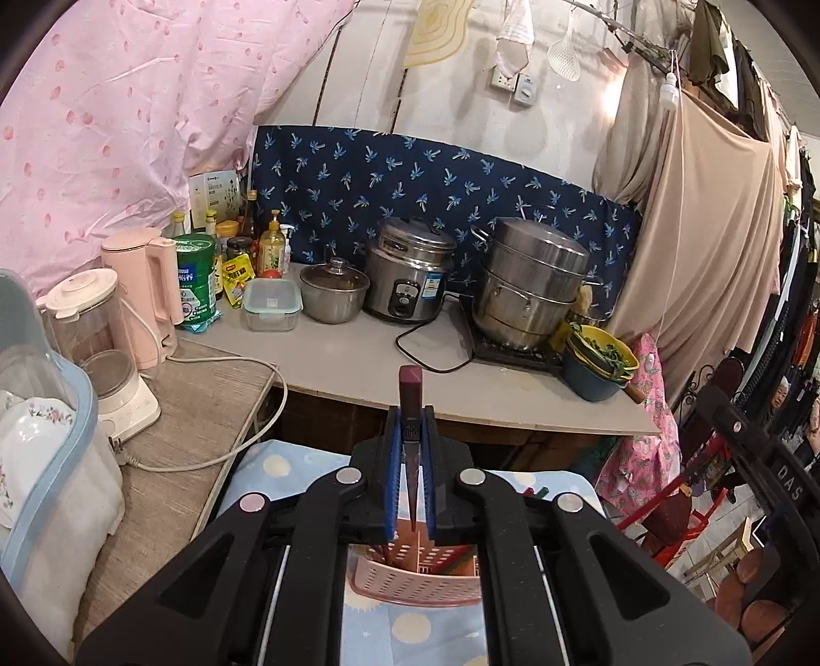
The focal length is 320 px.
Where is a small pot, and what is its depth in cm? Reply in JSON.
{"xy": [333, 287], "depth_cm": 76.2}
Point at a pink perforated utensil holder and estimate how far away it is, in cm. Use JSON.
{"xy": [415, 582], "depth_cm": 25.2}
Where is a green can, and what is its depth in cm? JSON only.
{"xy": [195, 277], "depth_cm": 55.9}
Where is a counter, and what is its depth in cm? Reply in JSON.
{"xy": [359, 354], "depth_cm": 72.5}
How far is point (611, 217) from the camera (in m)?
0.935
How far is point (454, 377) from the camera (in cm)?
73.0
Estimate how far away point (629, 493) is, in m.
0.813
